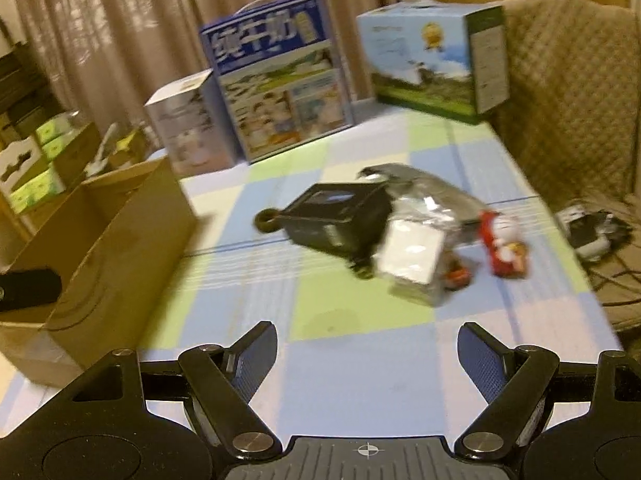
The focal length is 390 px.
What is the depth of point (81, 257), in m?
0.55
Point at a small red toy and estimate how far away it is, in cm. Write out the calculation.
Position in the image: (505, 242)
Opposite edges: (492, 209), (514, 278)
Apparent size = √((514 − 492)² + (278 − 209)²) = 72 px
Physical size ≈ 7.8 cm
Depth = focal length × physical size ÷ apparent size = 390 × 7.8 ÷ 72 = 42.2 cm
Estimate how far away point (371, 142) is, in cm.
69.8
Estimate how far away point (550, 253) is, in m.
0.41
